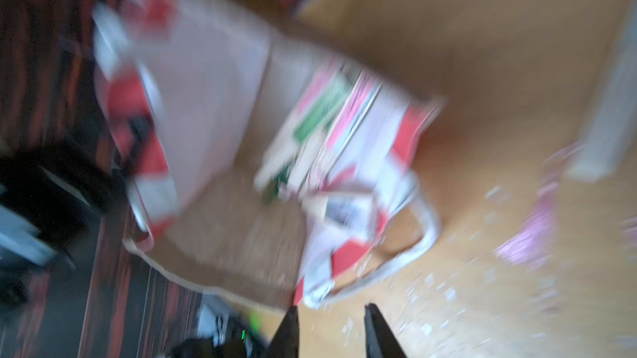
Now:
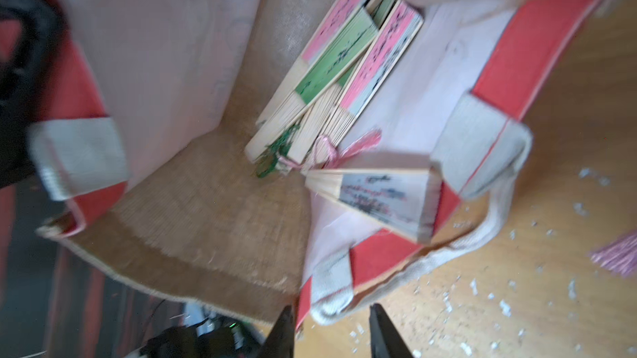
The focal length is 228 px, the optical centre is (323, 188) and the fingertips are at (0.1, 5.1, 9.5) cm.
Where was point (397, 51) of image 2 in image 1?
[361, 111]
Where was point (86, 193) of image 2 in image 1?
[155, 221]
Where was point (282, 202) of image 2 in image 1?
[283, 220]
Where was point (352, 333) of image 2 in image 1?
[344, 329]
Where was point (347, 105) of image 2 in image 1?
[331, 146]
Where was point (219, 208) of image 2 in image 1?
[234, 227]
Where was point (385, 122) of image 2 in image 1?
[357, 159]
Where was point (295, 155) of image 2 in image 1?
[293, 183]
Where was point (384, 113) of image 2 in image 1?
[356, 152]
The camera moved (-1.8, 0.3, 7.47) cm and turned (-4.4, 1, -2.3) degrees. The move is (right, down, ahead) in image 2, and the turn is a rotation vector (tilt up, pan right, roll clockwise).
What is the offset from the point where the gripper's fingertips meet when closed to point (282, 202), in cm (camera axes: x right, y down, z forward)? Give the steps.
Same point in image 1: (283, 220)
Lens distortion: small
Corrected for the turn = (283, 220) rotated by (4.4, -1, 2.3) degrees = (278, 201)
Parallax in x = 278 − 282 = -4 px, too small to triangulate
Depth ≈ 27.8 cm
Right of the camera = (x − centre x) × depth ÷ focal length = (282 − 323) × 27.8 ÷ 228 = -5.0 cm
Down from the camera = (y − centre y) × depth ÷ focal length = (202 − 188) × 27.8 ÷ 228 = 1.7 cm
Offset = (right, down, depth) − fingertips = (-5.0, 1.7, 27.8) − (0.1, 5.1, 9.5) = (-5.1, -3.4, 18.3) cm
Would closing now pinch that exact spot? no
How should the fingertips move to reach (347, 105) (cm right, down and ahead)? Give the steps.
Same point in image 1: (331, 146)
Lens distortion: small, but non-square pixels can throw off triangulation
Depth ≈ 26.0 cm
Right of the camera ≈ 2.8 cm
Down from the camera ≈ -8.8 cm
Offset = (right, down, depth) − fingertips = (2.8, -8.8, 26.0) − (0.1, 5.1, 9.5) = (2.7, -13.9, 16.5) cm
Would closing now pinch that exact spot? no
